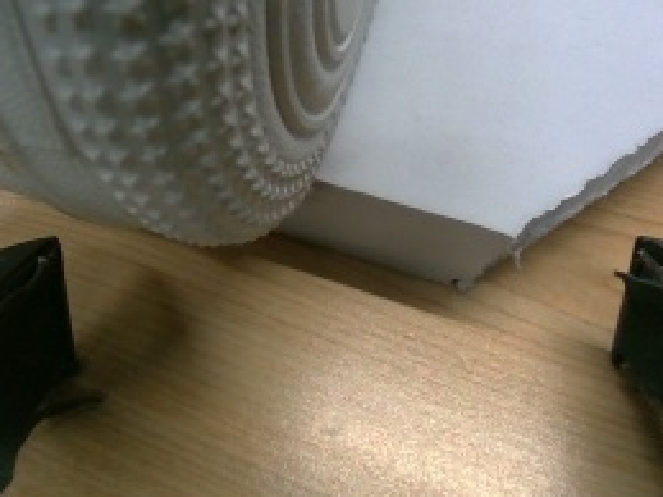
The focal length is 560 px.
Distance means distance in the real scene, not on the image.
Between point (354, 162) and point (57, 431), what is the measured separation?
69 mm

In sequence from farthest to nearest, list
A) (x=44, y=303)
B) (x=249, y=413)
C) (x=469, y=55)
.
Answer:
(x=469, y=55), (x=249, y=413), (x=44, y=303)

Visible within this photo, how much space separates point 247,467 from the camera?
0.297ft

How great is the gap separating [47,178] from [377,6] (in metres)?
0.098

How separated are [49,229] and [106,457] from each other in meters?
0.050

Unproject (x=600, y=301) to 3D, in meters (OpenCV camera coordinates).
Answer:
(0.051, 0.010, 0.111)

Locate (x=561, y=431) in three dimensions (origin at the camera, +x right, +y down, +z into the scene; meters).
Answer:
(0.038, 0.030, 0.097)

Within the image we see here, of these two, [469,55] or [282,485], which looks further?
[469,55]

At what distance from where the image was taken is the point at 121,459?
90mm

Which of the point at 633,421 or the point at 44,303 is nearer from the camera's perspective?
the point at 44,303

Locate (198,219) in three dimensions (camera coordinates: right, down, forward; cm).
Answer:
(-1.4, -0.3, 5.8)

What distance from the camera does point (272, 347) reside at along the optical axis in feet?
0.335

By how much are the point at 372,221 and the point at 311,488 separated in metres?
0.046

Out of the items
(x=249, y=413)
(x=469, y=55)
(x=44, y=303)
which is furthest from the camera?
(x=469, y=55)

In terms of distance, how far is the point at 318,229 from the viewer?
0.109m

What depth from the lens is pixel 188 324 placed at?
10.3 cm

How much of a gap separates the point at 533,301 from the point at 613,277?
0.018m

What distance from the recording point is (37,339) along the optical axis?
0.239 ft

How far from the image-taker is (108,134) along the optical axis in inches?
1.70

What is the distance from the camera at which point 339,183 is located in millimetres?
97

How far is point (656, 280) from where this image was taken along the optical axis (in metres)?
0.082

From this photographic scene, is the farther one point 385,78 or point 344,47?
point 385,78

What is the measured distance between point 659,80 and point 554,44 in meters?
0.022
